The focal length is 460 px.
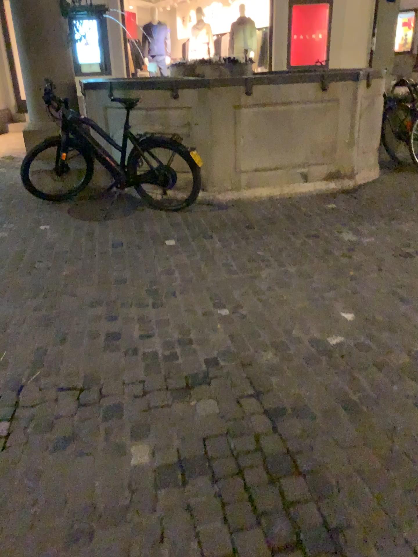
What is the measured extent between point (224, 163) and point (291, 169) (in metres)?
0.69

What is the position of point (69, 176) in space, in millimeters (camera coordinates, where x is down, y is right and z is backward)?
(-979, -1409, -4703)

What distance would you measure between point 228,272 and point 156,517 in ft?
6.20

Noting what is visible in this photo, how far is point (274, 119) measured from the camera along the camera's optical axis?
4254mm

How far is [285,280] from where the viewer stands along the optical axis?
2994mm

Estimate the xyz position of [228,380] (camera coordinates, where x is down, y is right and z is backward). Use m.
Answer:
(0.48, 0.09, -2.04)

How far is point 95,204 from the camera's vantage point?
4.45 metres

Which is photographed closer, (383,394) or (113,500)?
(113,500)

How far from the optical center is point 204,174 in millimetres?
4285

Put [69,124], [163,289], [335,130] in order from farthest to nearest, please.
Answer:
[335,130] > [69,124] > [163,289]

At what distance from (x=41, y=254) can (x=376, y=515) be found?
284 cm

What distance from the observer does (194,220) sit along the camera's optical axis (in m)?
4.05

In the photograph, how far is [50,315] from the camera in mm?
2646

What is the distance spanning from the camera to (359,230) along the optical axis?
12.5ft

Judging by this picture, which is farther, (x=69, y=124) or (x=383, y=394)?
(x=69, y=124)

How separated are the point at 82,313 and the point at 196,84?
8.21 feet

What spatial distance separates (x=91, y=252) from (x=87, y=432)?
1.91 m

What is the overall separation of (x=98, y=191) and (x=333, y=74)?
2.53 m

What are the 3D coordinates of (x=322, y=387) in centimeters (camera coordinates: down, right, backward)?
(49, 49, -198)

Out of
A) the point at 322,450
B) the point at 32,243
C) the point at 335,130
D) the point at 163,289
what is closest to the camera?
the point at 322,450

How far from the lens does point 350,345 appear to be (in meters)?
2.28

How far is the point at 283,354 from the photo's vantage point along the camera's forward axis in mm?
2227

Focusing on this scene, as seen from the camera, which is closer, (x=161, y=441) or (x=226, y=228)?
(x=161, y=441)
